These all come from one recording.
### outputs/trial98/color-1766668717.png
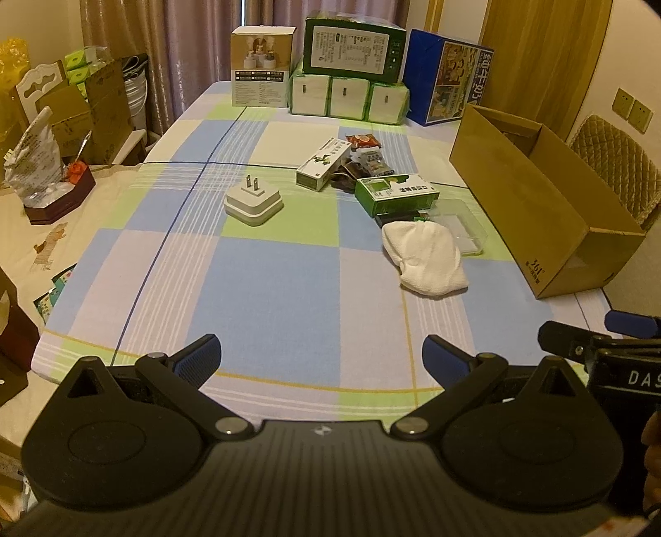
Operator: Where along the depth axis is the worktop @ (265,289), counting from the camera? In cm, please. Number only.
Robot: 32.1
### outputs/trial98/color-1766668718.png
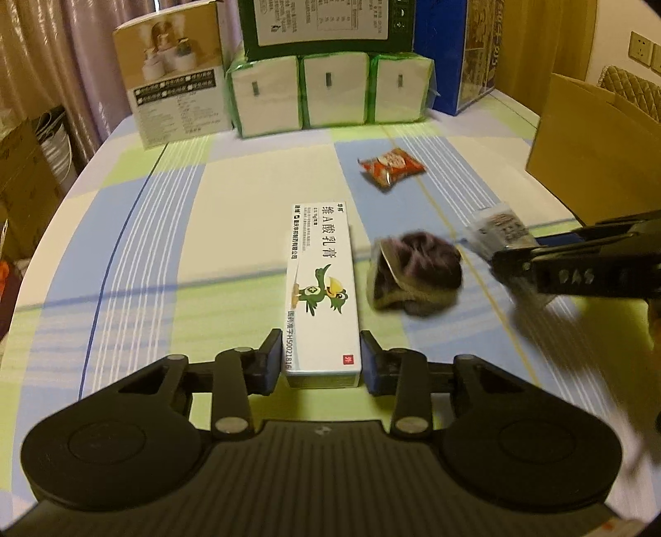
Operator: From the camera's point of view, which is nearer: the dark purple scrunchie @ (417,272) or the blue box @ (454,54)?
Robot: dark purple scrunchie
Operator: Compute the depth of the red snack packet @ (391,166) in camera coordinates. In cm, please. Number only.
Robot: 27.0
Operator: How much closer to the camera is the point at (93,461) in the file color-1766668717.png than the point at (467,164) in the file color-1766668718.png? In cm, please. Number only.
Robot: 26.6
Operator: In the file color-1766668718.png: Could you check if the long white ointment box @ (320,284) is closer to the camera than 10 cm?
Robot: Nope.
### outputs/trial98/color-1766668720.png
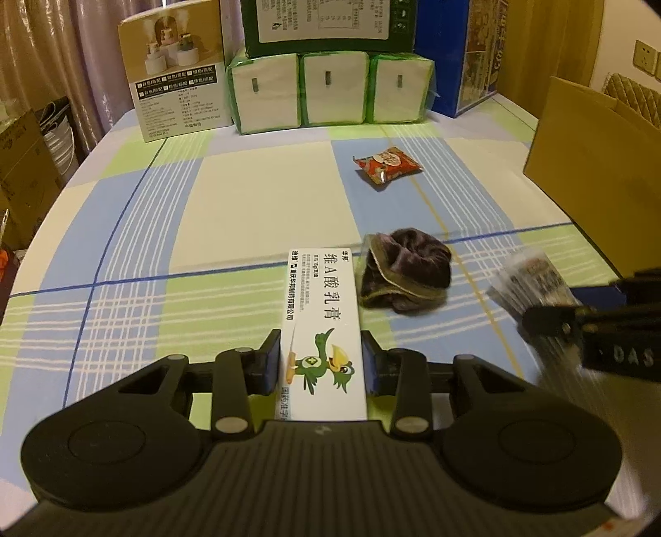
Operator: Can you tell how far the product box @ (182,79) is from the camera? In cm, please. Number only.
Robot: 30.5
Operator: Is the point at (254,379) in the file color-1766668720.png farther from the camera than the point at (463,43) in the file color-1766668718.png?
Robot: Nope.
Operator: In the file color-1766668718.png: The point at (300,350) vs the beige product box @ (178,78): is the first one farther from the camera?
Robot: Nope.
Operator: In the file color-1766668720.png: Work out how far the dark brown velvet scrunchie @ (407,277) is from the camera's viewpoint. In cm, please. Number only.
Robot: 16.9
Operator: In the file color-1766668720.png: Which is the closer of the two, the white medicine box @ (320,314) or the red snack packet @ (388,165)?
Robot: white medicine box
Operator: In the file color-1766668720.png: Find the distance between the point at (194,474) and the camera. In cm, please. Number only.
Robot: 4.4
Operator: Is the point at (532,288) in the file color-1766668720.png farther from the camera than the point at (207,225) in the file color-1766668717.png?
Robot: Nope.
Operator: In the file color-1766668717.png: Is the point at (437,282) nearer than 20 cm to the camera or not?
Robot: Nope.
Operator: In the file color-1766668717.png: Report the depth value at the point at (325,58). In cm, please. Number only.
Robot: 52.5
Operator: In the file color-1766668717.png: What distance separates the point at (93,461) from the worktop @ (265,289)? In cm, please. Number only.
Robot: 28.4
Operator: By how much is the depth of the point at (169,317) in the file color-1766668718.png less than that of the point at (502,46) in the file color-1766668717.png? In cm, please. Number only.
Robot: 43.1
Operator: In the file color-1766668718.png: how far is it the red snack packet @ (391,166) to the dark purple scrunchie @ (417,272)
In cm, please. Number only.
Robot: 13.9
